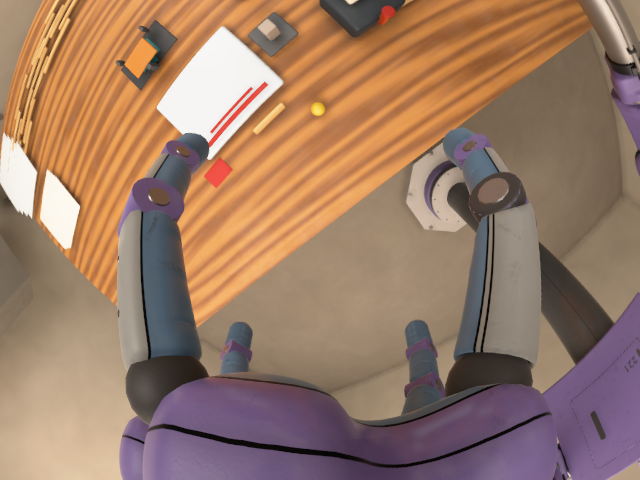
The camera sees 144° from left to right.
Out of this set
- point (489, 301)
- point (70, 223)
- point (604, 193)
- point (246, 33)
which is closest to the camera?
point (489, 301)

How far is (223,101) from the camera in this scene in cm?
41.3

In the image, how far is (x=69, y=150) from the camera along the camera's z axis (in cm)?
44.3

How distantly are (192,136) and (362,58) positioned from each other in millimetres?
408

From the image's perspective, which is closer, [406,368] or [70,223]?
[70,223]

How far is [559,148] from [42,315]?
3.60 metres

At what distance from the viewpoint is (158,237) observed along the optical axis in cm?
6.5

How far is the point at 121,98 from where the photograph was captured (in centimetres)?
39.6

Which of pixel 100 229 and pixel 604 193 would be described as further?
pixel 604 193

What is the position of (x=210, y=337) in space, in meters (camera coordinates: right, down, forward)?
(-0.954, 0.849, 1.972)

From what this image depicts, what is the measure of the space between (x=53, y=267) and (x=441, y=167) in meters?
2.64

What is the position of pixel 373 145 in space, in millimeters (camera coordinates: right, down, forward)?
(105, -185, 469)

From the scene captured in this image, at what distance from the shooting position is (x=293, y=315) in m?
1.78

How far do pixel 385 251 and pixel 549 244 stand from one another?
4.664 ft

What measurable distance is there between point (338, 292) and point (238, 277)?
1094 mm

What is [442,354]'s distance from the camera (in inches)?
74.19

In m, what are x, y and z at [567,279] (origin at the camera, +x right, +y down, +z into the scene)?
(0.668, 0.107, 0.451)

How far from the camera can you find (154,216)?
0.07 metres

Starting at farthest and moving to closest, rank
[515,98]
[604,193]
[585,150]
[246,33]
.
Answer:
[604,193], [585,150], [515,98], [246,33]

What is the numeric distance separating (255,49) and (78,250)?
2.863ft

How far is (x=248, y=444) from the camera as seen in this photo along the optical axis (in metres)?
0.02

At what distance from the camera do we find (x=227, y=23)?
0.34 meters

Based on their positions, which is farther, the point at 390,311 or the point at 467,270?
the point at 390,311
